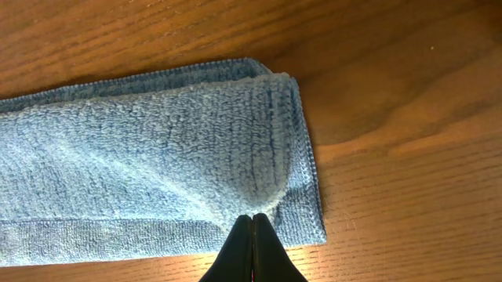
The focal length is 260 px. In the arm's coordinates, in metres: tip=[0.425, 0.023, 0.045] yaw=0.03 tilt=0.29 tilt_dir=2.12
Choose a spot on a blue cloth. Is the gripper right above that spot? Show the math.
Blue cloth: pixel (149, 155)
Going straight down, the gripper lands at: (255, 207)
Gap right in the picture ≈ -0.051 m
Gap up in the picture ≈ 0.022 m
Picture right, in the arm's axes = (cos(yaw), sin(yaw)) = (cos(0.03), sin(0.03)) = (1.000, 0.030)
Picture up, in the arm's axes = (-sin(yaw), cos(yaw)) = (-0.030, 1.000)
Move = gap right × picture right + gap up × picture up = -0.051 × (1.000, 0.030) + 0.022 × (-0.030, 1.000) = (-0.052, 0.020) m
Goal = tip + move = (0.425, 0.023) + (-0.052, 0.020) = (0.373, 0.043) m
Length of the move = √((-0.052)² + 0.020²) = 0.056 m
Lined up (within 0.02 m)? 0.056 ≥ 0.02, so no
